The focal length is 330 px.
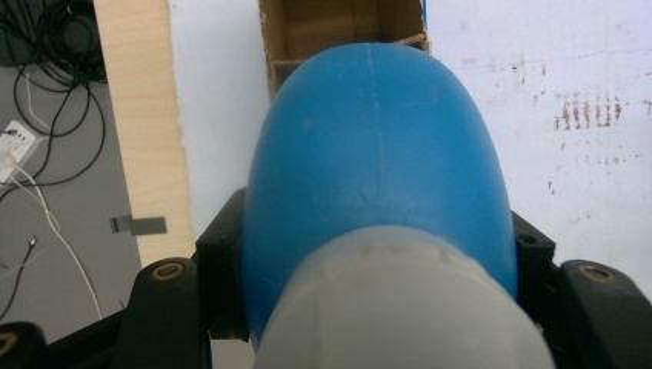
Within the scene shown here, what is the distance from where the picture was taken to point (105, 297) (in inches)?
45.57

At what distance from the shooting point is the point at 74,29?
1.022 meters

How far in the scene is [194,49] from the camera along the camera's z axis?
372 millimetres

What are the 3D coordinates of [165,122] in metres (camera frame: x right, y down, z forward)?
(-0.191, -0.075, 0.395)

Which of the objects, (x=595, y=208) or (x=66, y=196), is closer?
(x=595, y=208)

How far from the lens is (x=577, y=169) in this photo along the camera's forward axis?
1.226 ft

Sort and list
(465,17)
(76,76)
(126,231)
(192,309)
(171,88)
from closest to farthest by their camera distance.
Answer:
1. (192,309)
2. (465,17)
3. (171,88)
4. (126,231)
5. (76,76)

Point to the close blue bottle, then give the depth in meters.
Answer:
(375, 162), 0.071 meters

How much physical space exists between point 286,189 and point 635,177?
470 millimetres

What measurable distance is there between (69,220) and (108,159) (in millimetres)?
261

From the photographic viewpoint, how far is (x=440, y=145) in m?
0.074

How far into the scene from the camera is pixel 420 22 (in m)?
0.202

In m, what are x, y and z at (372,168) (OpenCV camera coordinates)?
(0.010, -0.004, 0.071)

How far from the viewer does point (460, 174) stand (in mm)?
74

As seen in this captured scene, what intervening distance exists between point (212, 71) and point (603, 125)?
0.438m

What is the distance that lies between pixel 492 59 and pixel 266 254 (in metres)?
0.375

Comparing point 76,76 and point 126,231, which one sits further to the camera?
point 76,76

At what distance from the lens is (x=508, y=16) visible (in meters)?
0.351
